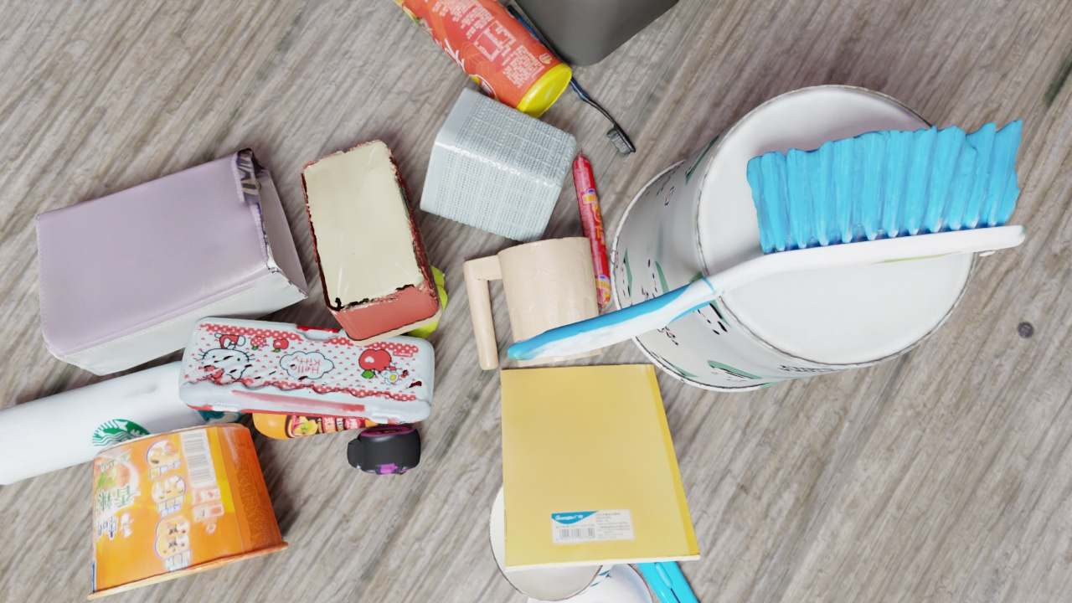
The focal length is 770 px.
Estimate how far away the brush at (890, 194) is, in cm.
45.4
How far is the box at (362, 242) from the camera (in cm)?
65.4
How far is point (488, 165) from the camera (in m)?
0.634
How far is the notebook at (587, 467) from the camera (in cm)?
63.8
